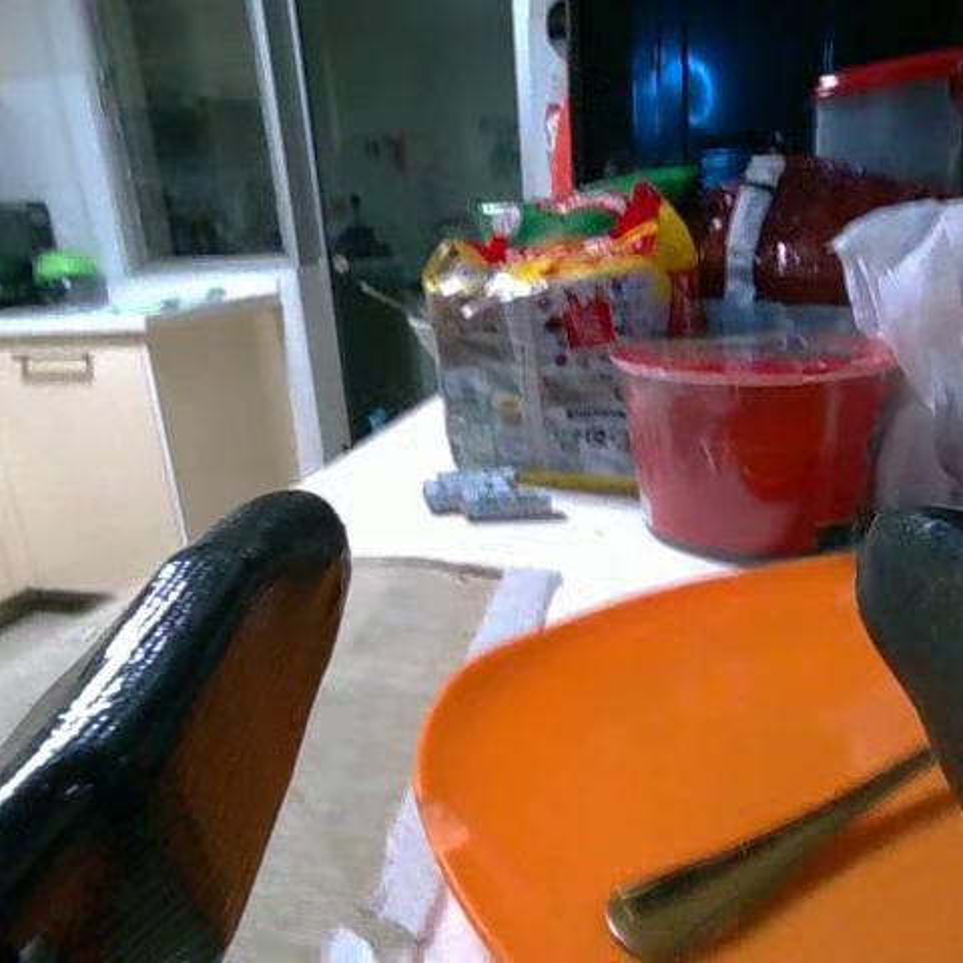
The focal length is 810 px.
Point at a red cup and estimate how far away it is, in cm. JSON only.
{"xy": [753, 432], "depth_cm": 32.2}
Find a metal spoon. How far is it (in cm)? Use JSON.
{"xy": [663, 913], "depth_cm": 16.0}
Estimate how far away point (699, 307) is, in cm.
44.3
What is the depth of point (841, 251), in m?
0.35
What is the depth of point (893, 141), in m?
0.44
